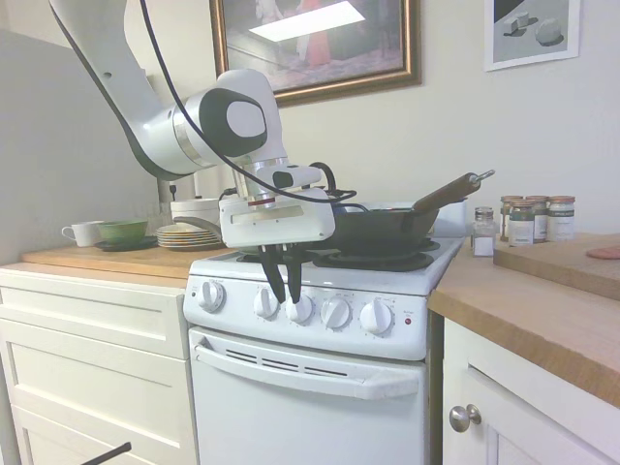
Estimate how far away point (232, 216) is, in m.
0.620
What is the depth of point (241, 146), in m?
0.478
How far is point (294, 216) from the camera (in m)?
0.554
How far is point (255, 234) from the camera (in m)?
0.600
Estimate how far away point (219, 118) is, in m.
0.453
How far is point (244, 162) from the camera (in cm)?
54.7
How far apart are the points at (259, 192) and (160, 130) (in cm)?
15.0
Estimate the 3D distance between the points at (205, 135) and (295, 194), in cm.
14.4
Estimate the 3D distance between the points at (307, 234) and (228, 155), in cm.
15.7
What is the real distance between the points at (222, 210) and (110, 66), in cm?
25.0
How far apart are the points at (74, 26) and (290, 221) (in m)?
0.339
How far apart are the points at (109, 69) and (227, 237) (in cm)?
28.6
